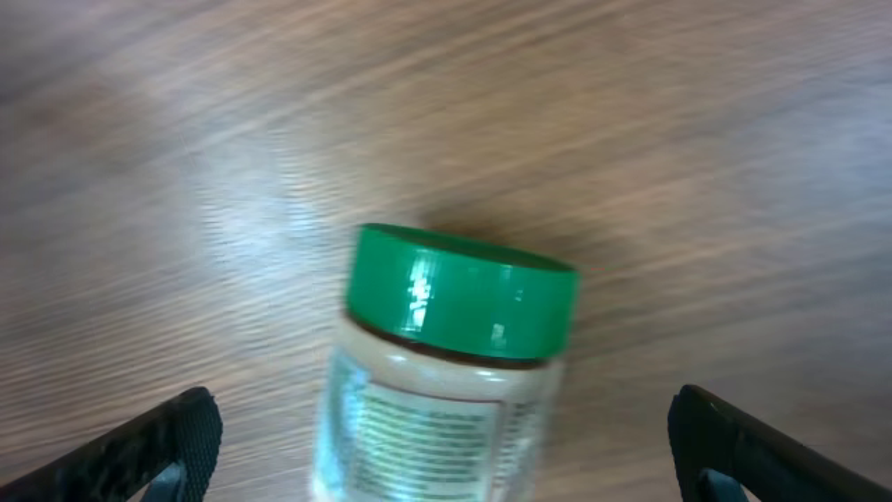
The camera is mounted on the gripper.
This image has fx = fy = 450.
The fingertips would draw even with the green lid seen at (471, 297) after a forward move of 2.9 cm.
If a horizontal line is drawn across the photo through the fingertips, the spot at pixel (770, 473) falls below it.
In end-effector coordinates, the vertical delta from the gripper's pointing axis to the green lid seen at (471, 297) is 1.1 cm up.
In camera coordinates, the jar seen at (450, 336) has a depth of 11.6 cm.
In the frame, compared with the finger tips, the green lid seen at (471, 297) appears higher.
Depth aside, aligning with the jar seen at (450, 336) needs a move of 0.2 cm to the right and 0.2 cm up.
